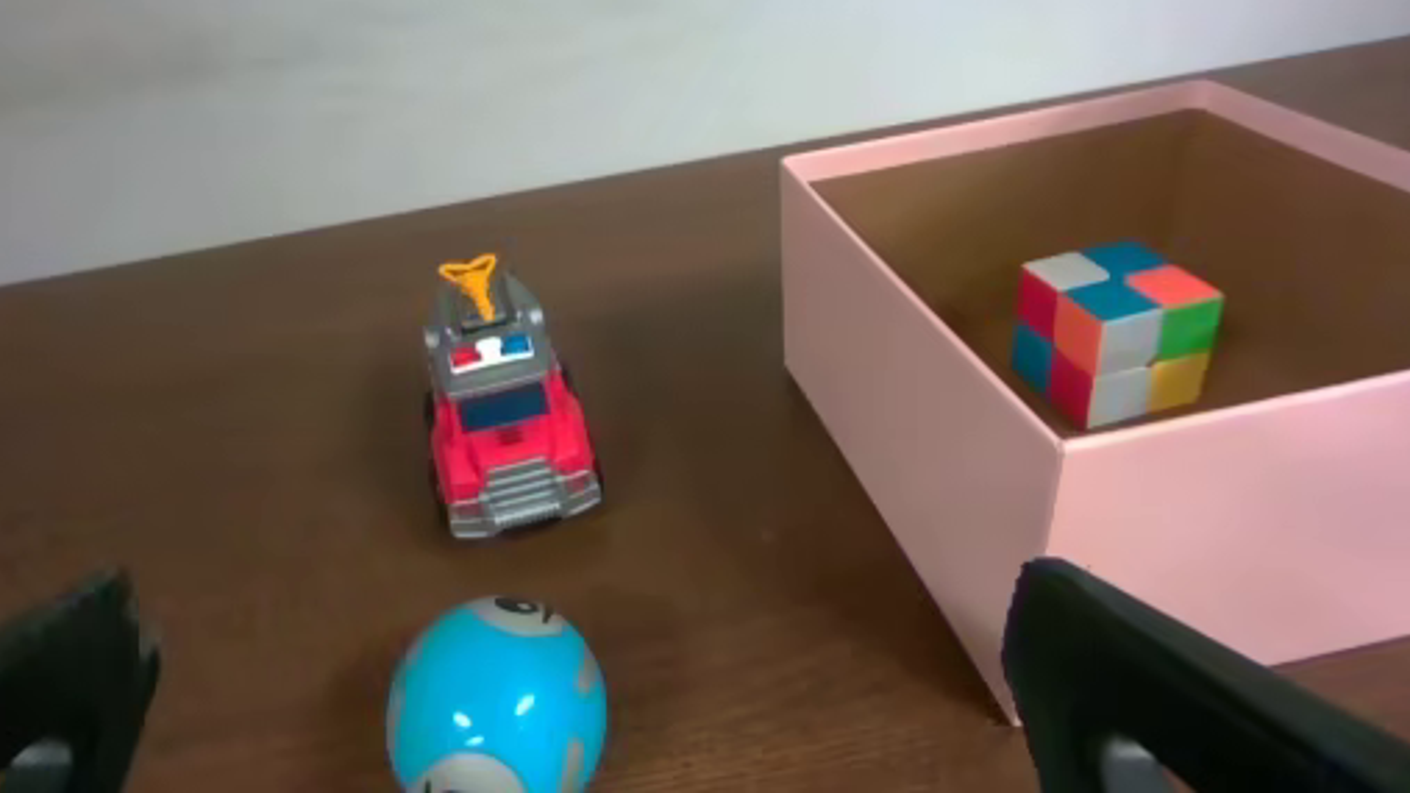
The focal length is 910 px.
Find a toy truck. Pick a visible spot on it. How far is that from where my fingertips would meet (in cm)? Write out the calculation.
Where the fingertips would meet: at (576, 615), depth ~ 9.5 cm
Toy truck: at (513, 474), depth ~ 32.7 cm
Ahead = object depth - fingertip depth = 32.7 - 9.5 = 23.2 cm
Right of the fingertips ~ -2.5 cm
Down from the fingertips ~ 3.1 cm
Total distance = sqrt(ahead**2 + right**2 + down**2) = sqrt(23.2**2 + (-2.5)**2 + 3.1**2) = 23.5 cm
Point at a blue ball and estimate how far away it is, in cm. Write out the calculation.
Location: (501, 705)
Edge pixels: (390, 695), (604, 695)
Size in the image = 604 - 390 = 214 px
Actual size ~ 5.7 cm
Distance = focal length * actual size / size in the image = 910 * 5.7 / 214 = 24.2 cm
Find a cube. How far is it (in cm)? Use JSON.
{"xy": [1119, 315], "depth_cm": 32.9}
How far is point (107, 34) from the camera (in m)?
0.55
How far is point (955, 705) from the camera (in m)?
0.27
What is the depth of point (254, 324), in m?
0.52
